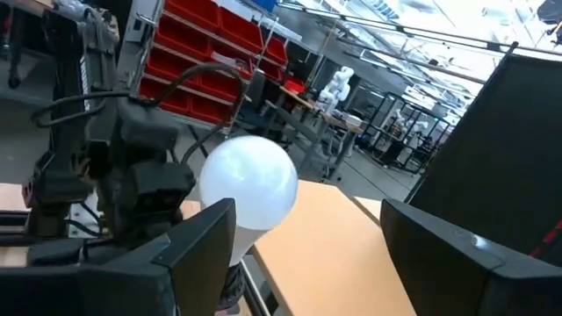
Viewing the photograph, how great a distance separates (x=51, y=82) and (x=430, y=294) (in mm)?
3239

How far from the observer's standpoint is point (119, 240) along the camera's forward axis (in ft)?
0.79

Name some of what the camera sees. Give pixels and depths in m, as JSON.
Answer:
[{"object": "white bulb", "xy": [247, 193], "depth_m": 0.160}]

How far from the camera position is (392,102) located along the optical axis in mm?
5515

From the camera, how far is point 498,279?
0.182 ft

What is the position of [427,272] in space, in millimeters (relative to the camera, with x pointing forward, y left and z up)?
(78, -40, -31)

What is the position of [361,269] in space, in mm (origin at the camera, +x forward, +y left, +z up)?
(881, -246, -345)

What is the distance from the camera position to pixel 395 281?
90.9cm

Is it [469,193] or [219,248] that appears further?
[469,193]

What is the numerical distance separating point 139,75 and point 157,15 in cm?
62.4

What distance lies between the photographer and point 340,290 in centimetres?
74.8

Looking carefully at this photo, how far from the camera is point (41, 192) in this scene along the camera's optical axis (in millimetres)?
464

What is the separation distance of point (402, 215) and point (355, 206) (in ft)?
4.22

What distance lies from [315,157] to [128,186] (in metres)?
3.46

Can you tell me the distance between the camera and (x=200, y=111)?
3.43 m

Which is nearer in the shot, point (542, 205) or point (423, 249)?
point (423, 249)

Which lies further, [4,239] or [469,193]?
[469,193]

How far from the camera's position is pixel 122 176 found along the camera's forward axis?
27.3 centimetres
